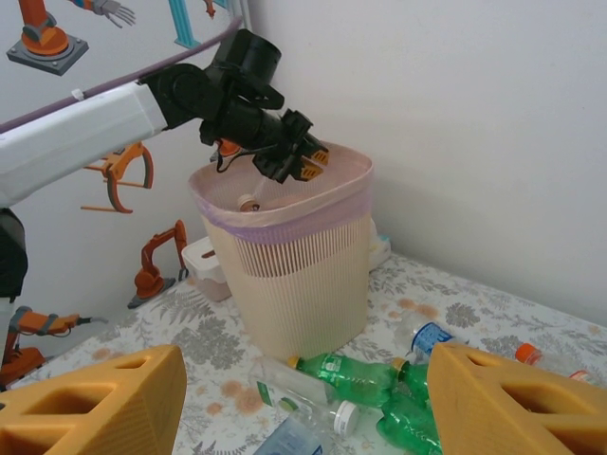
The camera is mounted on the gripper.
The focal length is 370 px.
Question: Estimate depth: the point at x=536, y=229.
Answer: Its depth is about 65 centimeters.

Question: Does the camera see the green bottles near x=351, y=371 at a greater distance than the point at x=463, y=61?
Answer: No.

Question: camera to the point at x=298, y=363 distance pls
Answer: Around 56 centimeters.

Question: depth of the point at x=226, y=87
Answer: Roughly 43 centimeters.

